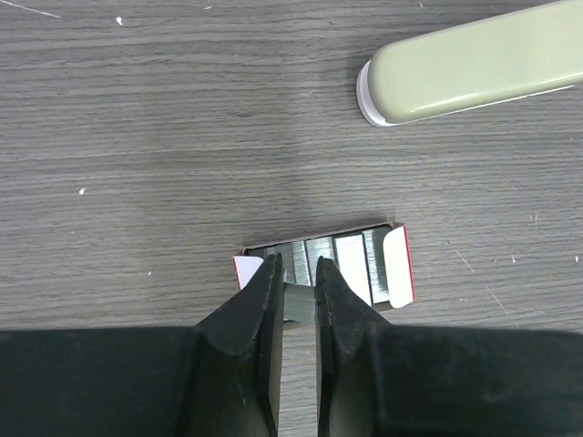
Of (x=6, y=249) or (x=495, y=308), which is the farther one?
(x=495, y=308)

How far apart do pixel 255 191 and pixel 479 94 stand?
9.7 centimetres

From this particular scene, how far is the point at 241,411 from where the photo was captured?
0.06 metres

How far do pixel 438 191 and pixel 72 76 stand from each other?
16.8 cm

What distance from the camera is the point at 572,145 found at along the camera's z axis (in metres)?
0.18

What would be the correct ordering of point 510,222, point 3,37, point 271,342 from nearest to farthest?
point 271,342, point 3,37, point 510,222

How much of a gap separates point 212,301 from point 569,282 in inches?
7.04

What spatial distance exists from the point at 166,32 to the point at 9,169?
0.09 m

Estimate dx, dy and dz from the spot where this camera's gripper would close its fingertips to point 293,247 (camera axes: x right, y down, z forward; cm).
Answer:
(-0.1, -0.6, 2.4)

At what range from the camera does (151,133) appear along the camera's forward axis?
0.17 m

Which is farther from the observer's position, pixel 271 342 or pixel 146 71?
pixel 146 71

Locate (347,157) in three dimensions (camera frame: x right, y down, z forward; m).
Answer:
(0.026, -0.028, 0.178)

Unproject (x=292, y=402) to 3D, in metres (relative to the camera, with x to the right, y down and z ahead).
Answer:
(0.001, 0.091, 0.192)

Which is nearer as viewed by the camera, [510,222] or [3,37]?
[3,37]

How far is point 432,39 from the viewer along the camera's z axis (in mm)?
134

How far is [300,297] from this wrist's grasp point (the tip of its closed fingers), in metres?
0.01

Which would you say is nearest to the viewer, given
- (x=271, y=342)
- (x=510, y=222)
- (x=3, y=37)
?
(x=271, y=342)

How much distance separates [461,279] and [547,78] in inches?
3.86

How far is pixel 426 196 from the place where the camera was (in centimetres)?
18.3

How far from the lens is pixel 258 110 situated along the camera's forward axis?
0.17 metres

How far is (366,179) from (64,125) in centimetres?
13.3

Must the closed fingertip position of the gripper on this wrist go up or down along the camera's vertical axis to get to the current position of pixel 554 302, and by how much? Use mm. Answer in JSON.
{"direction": "down", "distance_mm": 24}

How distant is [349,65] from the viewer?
17.3 centimetres

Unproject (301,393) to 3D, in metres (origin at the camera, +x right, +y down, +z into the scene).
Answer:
(0.005, 0.086, 0.192)

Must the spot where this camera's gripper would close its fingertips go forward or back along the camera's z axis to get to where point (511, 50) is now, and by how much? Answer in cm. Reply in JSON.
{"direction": "back", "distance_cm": 1.9}

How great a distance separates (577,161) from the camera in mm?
186

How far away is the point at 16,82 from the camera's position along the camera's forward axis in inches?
6.48
